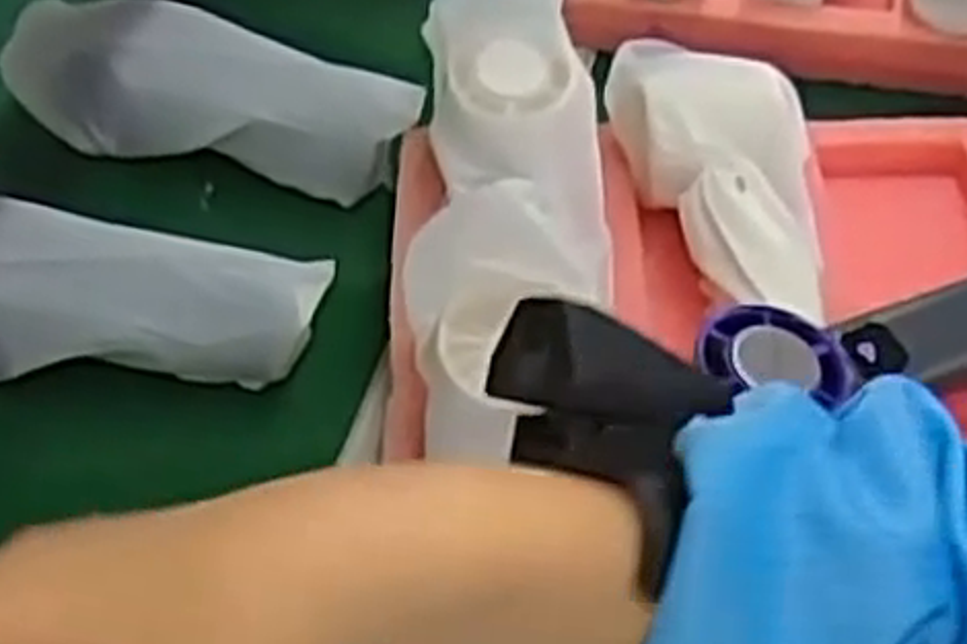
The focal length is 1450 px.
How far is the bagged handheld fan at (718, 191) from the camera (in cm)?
59.4
